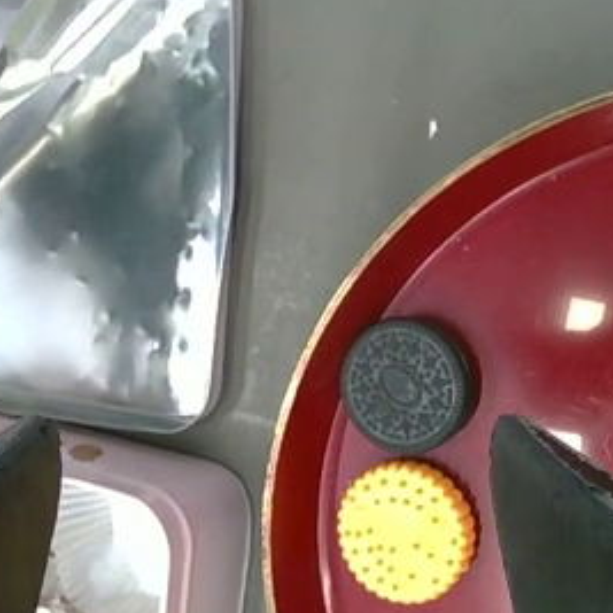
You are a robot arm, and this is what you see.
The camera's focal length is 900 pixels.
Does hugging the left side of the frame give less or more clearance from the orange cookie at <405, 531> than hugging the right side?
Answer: more
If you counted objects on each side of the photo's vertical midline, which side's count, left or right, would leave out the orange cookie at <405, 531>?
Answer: left
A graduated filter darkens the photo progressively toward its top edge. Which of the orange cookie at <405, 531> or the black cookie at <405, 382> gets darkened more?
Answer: the black cookie
